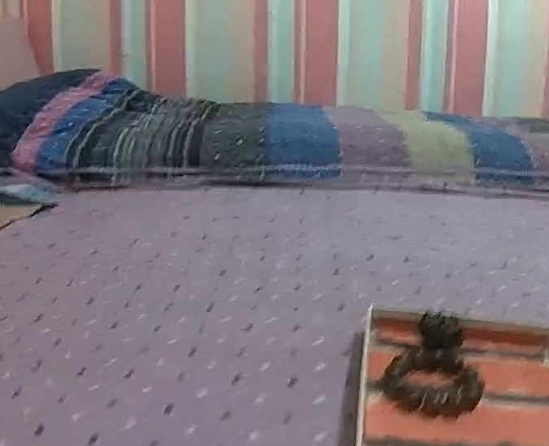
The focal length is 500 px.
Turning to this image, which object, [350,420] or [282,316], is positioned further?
[282,316]

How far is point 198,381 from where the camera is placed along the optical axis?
0.462 meters

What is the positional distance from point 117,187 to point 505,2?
58.35 inches

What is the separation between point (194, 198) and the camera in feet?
3.578

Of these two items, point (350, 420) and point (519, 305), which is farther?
point (519, 305)

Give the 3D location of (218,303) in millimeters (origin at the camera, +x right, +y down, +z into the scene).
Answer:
(-70, 99, 618)

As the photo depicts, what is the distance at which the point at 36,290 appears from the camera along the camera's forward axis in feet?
2.170

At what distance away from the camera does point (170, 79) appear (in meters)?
1.800

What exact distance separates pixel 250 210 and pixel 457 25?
3.914 ft

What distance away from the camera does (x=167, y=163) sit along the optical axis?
3.925ft

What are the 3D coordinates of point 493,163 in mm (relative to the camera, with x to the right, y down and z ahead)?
(534, -164, 1165)

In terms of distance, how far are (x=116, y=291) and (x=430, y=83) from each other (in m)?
1.456

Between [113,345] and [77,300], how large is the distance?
0.452 ft

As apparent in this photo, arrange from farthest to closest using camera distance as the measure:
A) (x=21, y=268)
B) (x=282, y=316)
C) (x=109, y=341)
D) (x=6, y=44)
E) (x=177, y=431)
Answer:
(x=6, y=44), (x=21, y=268), (x=282, y=316), (x=109, y=341), (x=177, y=431)

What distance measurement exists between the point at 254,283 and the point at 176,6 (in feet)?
4.636

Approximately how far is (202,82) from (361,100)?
0.573 meters

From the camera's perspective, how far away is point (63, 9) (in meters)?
1.730

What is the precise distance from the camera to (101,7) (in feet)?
5.667

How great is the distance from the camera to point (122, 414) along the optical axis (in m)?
0.410

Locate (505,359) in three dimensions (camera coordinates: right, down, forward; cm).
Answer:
(25.0, 13.9, 49.0)

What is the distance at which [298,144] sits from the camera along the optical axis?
3.919 feet

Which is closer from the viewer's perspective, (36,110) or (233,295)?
(233,295)

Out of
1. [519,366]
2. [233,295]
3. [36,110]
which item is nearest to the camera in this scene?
[519,366]
